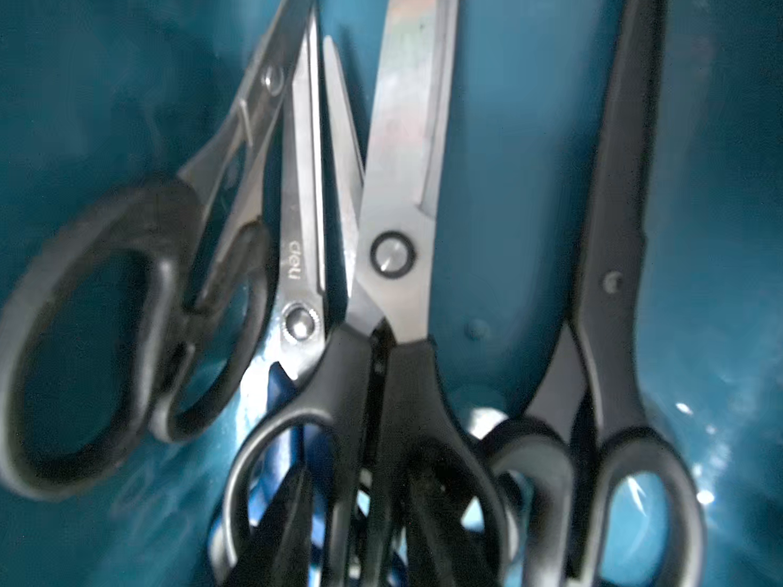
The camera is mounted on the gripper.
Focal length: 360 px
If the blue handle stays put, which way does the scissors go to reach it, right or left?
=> Left.
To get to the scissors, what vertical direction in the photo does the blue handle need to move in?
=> Up.
